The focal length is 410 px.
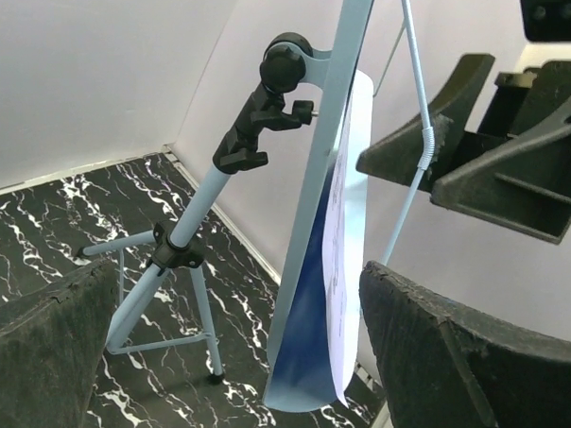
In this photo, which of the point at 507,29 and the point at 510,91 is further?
the point at 507,29

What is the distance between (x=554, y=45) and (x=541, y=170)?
106 mm

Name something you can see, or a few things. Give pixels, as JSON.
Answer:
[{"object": "rack", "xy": [320, 224]}]

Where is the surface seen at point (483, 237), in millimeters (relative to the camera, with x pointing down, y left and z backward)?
(37, -306, -667)

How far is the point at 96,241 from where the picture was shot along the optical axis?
0.682 metres

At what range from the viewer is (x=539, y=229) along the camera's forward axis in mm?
237

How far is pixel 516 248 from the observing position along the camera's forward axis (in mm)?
648

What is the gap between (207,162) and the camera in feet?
3.069

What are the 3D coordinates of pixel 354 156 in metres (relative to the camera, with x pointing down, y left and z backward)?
(-0.036, -0.042, -0.262)

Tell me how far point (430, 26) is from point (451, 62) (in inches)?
2.40

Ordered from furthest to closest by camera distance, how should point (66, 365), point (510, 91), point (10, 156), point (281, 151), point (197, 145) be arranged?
point (197, 145) > point (281, 151) > point (10, 156) > point (510, 91) > point (66, 365)

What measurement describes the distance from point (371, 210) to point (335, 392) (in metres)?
0.600

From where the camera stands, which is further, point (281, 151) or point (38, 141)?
point (281, 151)

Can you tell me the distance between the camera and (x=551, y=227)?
0.778ft

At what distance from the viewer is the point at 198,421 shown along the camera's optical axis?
586mm

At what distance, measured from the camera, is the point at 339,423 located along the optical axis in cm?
72.3

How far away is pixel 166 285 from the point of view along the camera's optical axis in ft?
2.313

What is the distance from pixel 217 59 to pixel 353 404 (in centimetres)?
72.5
